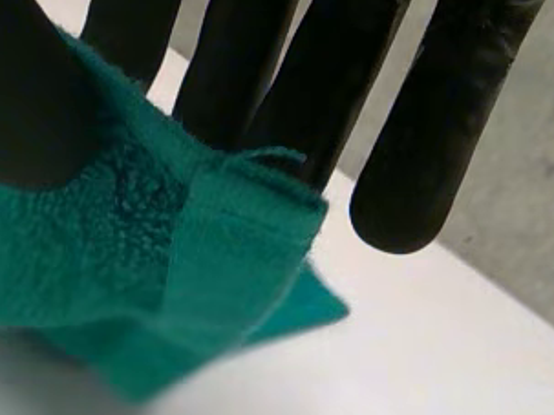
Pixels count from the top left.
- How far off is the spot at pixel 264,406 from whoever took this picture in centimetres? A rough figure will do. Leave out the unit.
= 33
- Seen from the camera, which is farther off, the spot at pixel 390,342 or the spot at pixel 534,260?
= spot at pixel 534,260
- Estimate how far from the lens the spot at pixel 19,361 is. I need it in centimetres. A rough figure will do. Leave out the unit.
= 27
